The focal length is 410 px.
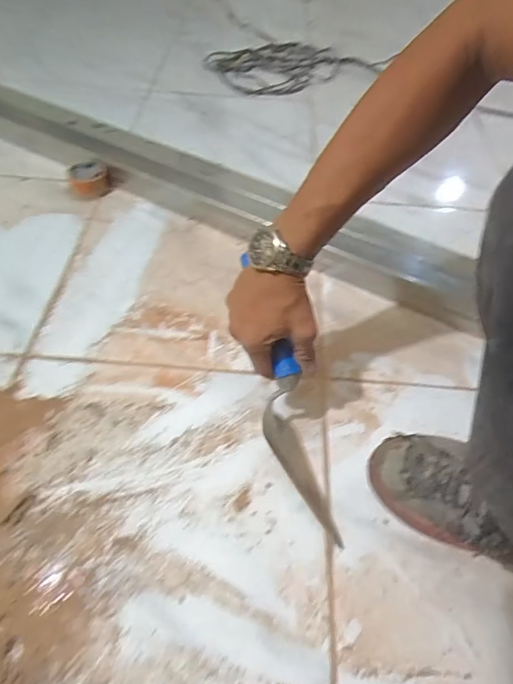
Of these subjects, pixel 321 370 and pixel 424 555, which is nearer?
pixel 424 555

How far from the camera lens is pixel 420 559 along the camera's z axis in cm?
43.1

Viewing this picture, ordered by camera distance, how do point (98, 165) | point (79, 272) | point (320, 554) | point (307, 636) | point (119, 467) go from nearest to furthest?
point (307, 636) → point (320, 554) → point (119, 467) → point (79, 272) → point (98, 165)

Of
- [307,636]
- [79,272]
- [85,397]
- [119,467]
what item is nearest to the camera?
[307,636]

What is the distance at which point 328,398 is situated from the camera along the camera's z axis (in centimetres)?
54.1

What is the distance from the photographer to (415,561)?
429 millimetres

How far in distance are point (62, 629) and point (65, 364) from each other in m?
0.30

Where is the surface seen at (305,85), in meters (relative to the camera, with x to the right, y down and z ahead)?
(0.121, -0.639, 1.027)

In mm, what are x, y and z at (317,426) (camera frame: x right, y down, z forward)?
(77, 106, 516)

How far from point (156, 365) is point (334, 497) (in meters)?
0.28

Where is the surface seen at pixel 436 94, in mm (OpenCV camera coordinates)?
(145, -199, 331)

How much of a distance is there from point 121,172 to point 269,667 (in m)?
0.76

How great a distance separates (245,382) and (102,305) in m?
0.25

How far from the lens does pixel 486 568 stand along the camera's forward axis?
1.402 ft

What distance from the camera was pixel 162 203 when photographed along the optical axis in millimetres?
750

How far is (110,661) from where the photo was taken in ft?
1.22

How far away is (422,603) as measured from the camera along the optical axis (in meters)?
0.41

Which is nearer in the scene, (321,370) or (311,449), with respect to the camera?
(311,449)

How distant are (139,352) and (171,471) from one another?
17.5cm

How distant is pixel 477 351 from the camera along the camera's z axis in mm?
582

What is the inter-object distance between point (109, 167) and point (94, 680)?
2.403ft

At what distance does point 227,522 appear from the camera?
44.5cm

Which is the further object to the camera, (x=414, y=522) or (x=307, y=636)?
(x=414, y=522)
